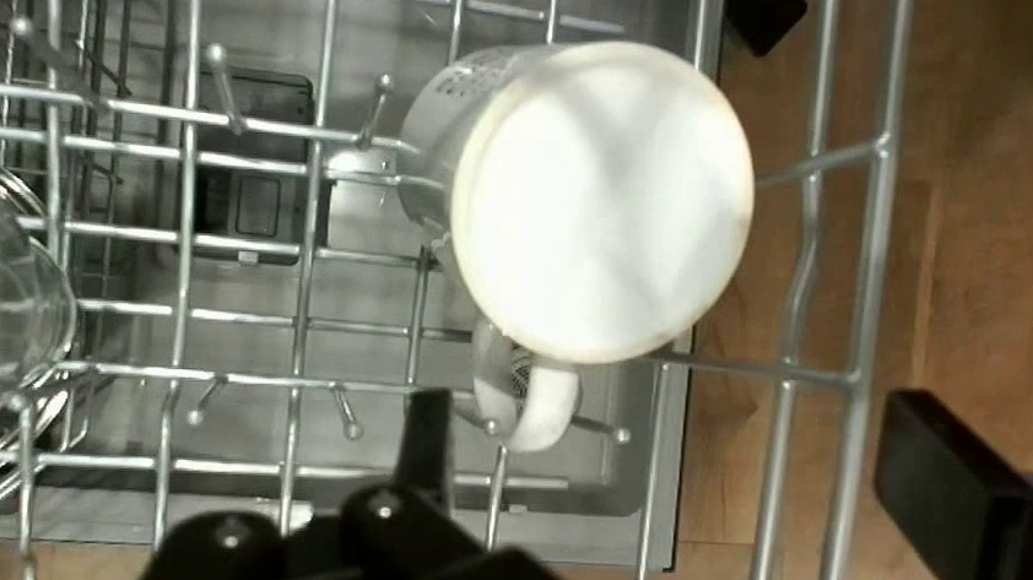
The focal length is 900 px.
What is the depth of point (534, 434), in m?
0.260
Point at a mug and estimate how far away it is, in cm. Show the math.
Location: (601, 205)
Endpoints: (452, 272), (751, 159)
Size in pixels = sqrt((751 - 452)^2 + (272 - 159)^2) = 320 px
Physical size: about 8.2 cm
Distance from the camera = focal length * physical size / size in pixels = 900 * 8.2 / 320 = 23.1 cm
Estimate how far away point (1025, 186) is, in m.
1.052
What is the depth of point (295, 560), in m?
0.115
